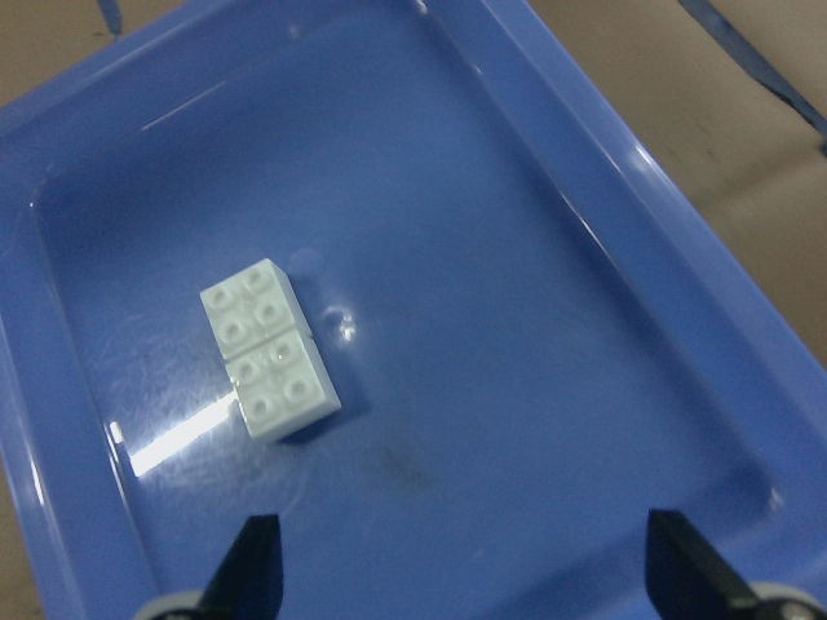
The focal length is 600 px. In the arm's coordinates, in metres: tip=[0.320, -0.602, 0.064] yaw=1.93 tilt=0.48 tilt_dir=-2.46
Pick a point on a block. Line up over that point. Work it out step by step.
Block: pixel (282, 384)
Spot straight below the gripper: (478, 531)
Error right in the image ~ -0.069 m
Error up in the image ~ 0.052 m
Image right, in the arm's axes = (cos(yaw), sin(yaw)) = (cos(1.93), sin(1.93)) = (-0.352, 0.936)
Image up, in the arm's axes = (-sin(yaw), cos(yaw)) = (-0.936, -0.352)
Move = error right * image right + error up * image up = -0.069 * (-0.352, 0.936) + 0.052 * (-0.936, -0.352) = (-0.024, -0.083) m
Goal = tip + move = (0.320, -0.602) + (-0.024, -0.083) = (0.296, -0.685) m
Length of the move = sqrt((-0.024)**2 + (-0.083)**2) = 0.086 m
Lined up to begin with (within 0.02 m)? 0.086 >= 0.02, so no
